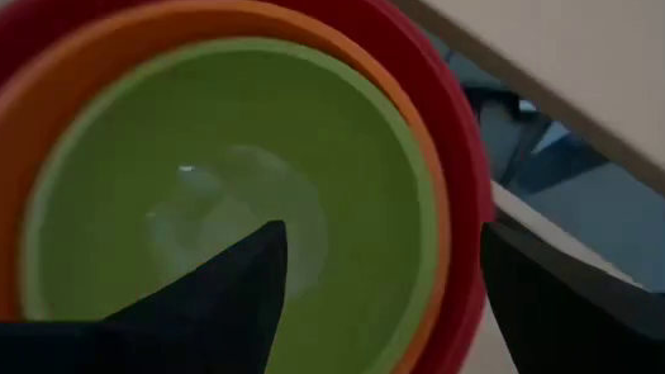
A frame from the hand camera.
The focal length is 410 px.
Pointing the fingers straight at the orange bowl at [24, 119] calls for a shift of 16 cm to the left and 1 cm up.
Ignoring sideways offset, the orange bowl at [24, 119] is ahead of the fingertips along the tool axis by 10 cm.
